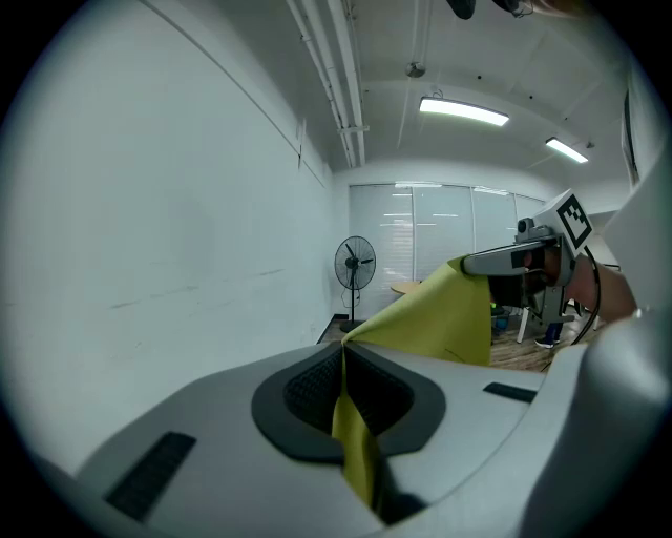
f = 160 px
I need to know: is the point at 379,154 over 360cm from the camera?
Nope
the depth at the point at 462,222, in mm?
2078mm
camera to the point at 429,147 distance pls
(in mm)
2034mm
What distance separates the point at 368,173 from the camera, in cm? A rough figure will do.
231cm
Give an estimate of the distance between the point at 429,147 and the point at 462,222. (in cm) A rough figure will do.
135cm
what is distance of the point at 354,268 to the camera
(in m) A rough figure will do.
2.13m
